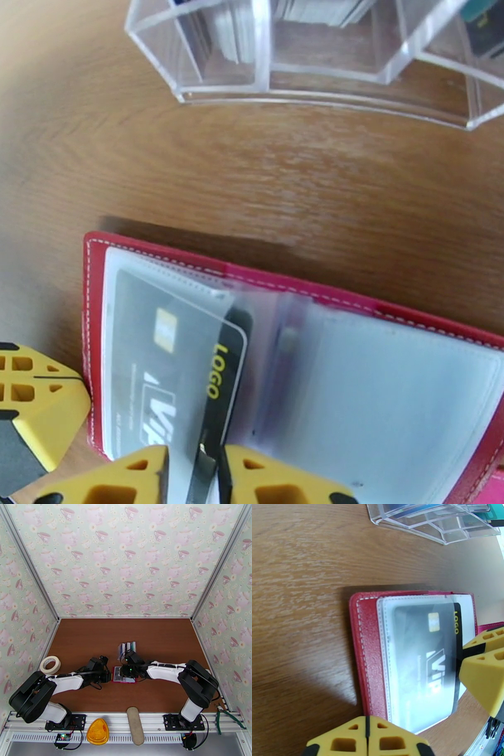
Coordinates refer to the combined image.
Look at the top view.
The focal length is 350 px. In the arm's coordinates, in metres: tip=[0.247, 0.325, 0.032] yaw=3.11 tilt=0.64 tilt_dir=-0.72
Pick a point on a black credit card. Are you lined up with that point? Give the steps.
Black credit card: pixel (163, 373)
Spot straight below the gripper: (223, 440)
Error right in the picture: about -0.024 m
Error up in the picture: about 0.016 m
Picture right, in the arm's axes = (cos(yaw), sin(yaw)) = (cos(3.11), sin(3.11)) = (-1.000, 0.032)
Picture up, in the arm's axes = (-sin(yaw), cos(yaw)) = (-0.032, -1.000)
Move = error right * picture right + error up * picture up = -0.024 * (-1.000, 0.032) + 0.016 * (-0.032, -1.000) = (0.023, -0.017) m
Target = tip + move = (0.247, 0.325) + (0.023, -0.017) = (0.270, 0.308) m
Length of the move = sqrt(0.023^2 + (-0.017)^2) = 0.029 m
Lined up (within 0.02 m)? 0.029 >= 0.02, so no
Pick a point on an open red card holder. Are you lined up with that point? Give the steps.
Open red card holder: pixel (94, 348)
Spot straight below the gripper: (223, 440)
Error right in the picture: about -0.062 m
Error up in the picture: about 0.016 m
Picture right, in the arm's axes = (cos(yaw), sin(yaw)) = (cos(3.11), sin(3.11)) = (-1.000, 0.032)
Picture up, in the arm's axes = (-sin(yaw), cos(yaw)) = (-0.032, -1.000)
Move = error right * picture right + error up * picture up = -0.062 * (-1.000, 0.032) + 0.016 * (-0.032, -1.000) = (0.061, -0.018) m
Target = tip + move = (0.247, 0.325) + (0.061, -0.018) = (0.308, 0.307) m
Length of the move = sqrt(0.061^2 + (-0.018)^2) = 0.064 m
Lined up (within 0.02 m)? 0.064 >= 0.02, so no
